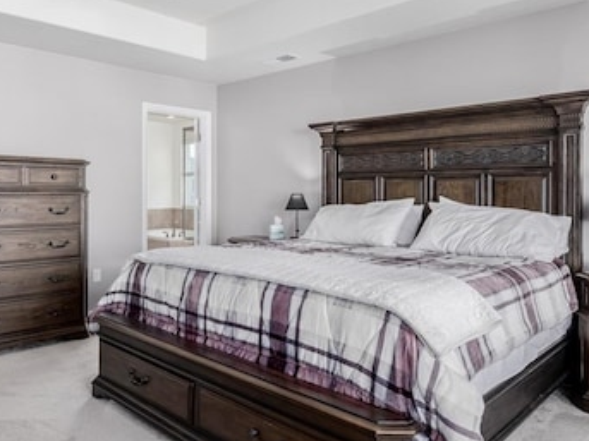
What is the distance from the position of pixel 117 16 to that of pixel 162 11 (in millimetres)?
403

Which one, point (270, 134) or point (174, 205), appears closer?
point (270, 134)

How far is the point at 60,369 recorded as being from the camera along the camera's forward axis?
3649mm

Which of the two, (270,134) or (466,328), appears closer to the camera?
(466,328)

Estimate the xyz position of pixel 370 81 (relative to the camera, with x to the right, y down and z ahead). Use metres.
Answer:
(0.66, -1.24, 4.77)

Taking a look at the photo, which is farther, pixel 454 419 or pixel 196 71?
pixel 196 71

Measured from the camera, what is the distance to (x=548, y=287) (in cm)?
303

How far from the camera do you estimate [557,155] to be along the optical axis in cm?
364

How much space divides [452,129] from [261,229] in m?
2.36

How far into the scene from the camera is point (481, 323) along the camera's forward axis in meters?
2.19

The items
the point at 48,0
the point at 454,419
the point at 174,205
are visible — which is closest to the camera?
the point at 454,419

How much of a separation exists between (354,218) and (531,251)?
1.30 metres

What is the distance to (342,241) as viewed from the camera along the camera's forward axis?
4.13 meters

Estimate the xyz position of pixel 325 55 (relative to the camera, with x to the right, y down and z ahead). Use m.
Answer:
(0.28, -1.52, 4.91)

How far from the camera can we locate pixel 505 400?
257 cm

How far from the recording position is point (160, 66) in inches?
201

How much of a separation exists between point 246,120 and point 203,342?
3576 millimetres

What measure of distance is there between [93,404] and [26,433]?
43 centimetres

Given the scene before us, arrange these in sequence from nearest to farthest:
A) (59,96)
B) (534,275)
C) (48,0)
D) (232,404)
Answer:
(232,404)
(534,275)
(48,0)
(59,96)

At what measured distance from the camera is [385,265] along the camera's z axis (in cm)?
282

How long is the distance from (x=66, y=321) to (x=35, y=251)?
646 mm

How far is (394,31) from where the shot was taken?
413 cm

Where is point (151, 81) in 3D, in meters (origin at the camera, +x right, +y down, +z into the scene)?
(-1.48, -1.44, 5.41)
